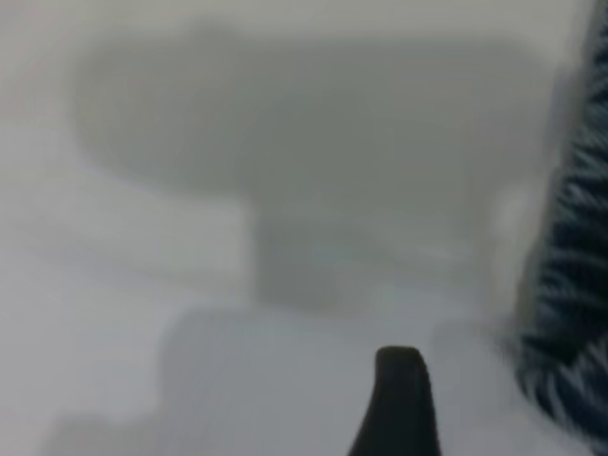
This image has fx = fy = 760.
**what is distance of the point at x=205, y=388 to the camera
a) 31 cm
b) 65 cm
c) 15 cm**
c) 15 cm

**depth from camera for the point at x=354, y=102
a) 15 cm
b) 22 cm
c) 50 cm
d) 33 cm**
a) 15 cm

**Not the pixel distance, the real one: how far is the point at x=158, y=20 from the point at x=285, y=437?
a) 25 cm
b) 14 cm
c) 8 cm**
c) 8 cm

